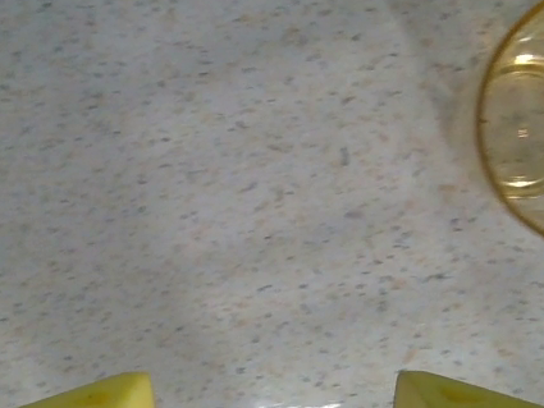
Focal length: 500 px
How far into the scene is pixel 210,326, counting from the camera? 23.3 centimeters
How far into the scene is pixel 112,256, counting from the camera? 23.6 centimeters
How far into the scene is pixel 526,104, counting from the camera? 20.5 centimeters
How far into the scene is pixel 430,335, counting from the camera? 22.0 centimeters
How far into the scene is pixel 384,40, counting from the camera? 21.0 centimeters
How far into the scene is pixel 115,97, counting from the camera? 22.8 centimeters
